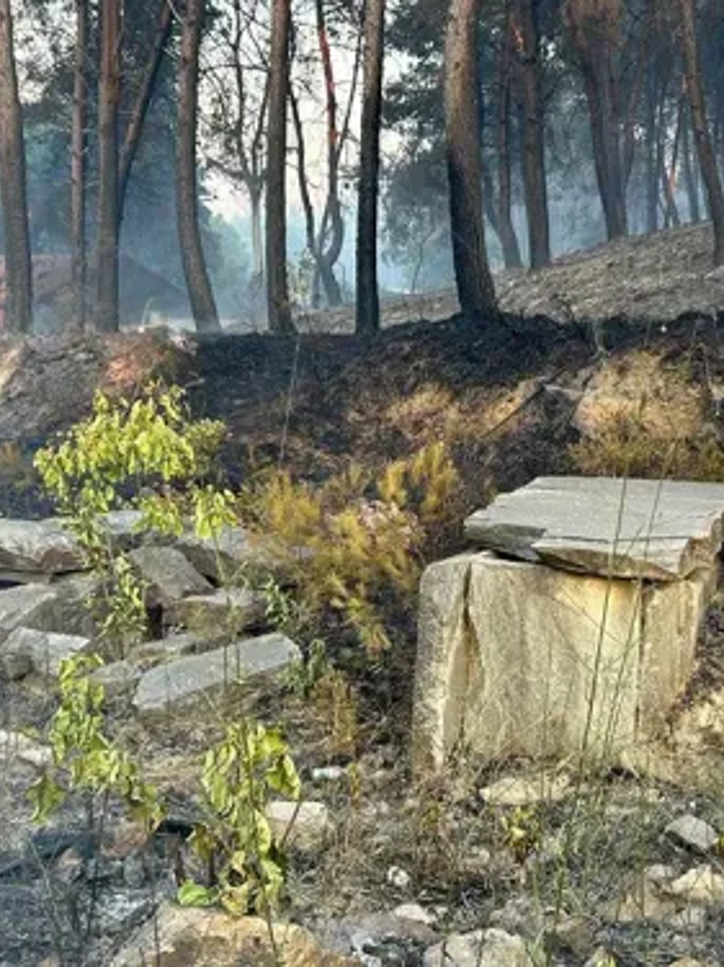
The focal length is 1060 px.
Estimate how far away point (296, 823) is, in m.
3.32
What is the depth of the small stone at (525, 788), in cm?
359.8
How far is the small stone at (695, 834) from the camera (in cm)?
323.4
